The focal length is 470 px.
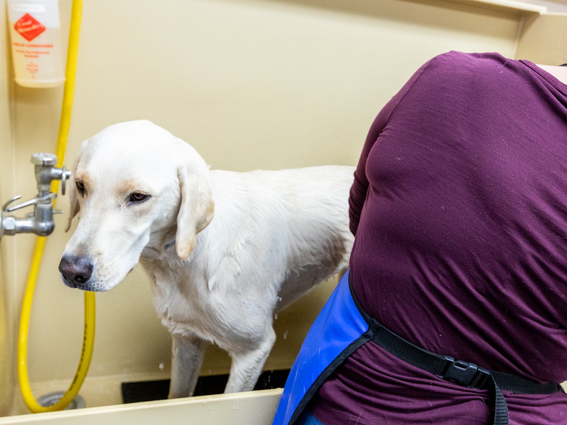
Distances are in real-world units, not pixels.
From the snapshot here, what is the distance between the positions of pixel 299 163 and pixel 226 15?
1.50 ft

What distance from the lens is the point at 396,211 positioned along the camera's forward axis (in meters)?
0.60

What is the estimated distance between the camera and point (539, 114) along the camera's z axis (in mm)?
511

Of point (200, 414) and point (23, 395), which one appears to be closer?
point (200, 414)

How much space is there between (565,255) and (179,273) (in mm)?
710

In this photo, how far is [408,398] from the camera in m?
0.64

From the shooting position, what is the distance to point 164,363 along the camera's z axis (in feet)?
4.69

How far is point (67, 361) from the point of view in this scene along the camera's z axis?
136 centimetres

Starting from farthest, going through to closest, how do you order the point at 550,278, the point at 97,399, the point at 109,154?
the point at 97,399 > the point at 109,154 > the point at 550,278

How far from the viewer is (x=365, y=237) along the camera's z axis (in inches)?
26.2

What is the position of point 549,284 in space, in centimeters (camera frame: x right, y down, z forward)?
(31, 8, 54)

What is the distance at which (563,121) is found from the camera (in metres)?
0.50

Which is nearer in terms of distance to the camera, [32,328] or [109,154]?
[109,154]

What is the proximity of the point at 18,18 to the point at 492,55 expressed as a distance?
0.96 meters

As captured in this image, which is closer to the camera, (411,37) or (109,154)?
(109,154)

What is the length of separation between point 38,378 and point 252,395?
0.77 meters

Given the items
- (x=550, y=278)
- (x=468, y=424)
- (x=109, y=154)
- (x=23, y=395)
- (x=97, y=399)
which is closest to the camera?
(x=550, y=278)

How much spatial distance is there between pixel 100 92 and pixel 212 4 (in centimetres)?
36

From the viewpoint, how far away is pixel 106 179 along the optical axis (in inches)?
30.6

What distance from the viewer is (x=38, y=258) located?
119 cm

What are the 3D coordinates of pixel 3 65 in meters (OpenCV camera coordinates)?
(-0.59, -0.31, 1.01)

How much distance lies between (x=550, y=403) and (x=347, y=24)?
1.06 meters

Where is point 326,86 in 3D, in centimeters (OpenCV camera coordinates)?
(13, -37, 136)
